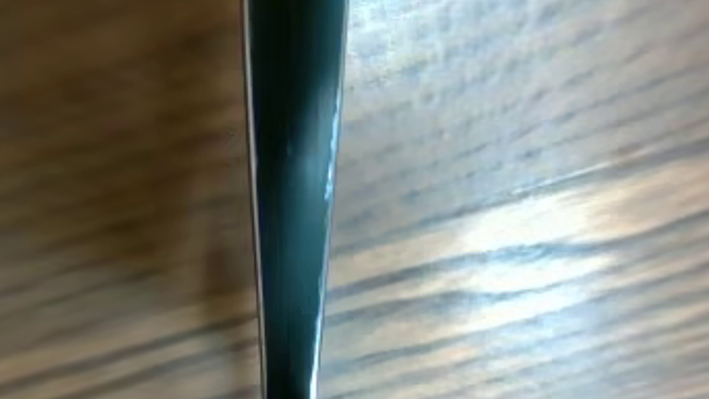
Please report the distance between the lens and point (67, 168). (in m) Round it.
0.09 m
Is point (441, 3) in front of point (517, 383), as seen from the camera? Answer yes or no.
yes
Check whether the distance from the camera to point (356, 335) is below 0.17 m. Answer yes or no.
yes
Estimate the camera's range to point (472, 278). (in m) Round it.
0.11 m
